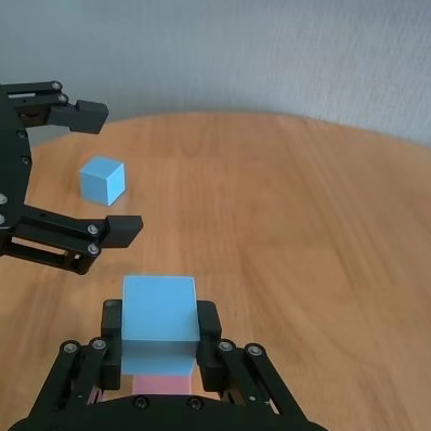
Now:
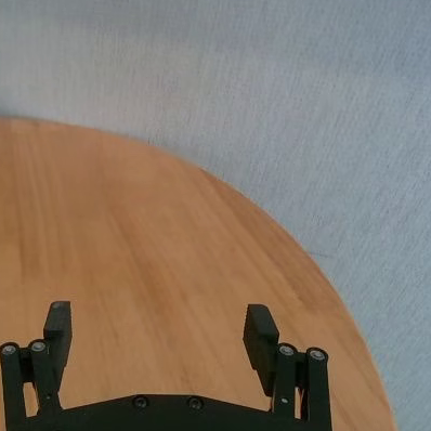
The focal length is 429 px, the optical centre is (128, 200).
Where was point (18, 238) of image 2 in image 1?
[331, 243]
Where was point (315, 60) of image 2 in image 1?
out of view
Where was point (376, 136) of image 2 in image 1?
out of view
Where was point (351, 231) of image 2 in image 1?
out of view
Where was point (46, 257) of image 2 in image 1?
[367, 267]
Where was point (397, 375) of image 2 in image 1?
out of view
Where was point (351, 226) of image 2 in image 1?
out of view
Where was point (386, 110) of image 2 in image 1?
out of view
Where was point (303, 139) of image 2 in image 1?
out of view
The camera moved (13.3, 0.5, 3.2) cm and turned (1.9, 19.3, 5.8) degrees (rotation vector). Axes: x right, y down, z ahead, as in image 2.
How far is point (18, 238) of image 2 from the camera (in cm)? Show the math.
Same point in image 1: (331, 243)
Lens distortion: small
Without the rotation = (331, 243) rotated by (-1.9, -19.3, -5.8) degrees = (177, 241)
Parallax in x = 177 - 18 = 159 px
Pixels from centre = 177 - 128 = 49 px
Depth = (focal length · move right - pixels from centre · move ahead) / parallax = (429 · 13.3 - 49 · 3.2) / 159 = (5705.7 - 156.8) / 159 = 5548.9 / 159 = 34.9 cm
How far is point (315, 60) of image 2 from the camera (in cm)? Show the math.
Same point in image 1: out of view, so can't triangulate
Depth ≈ 42.3 cm
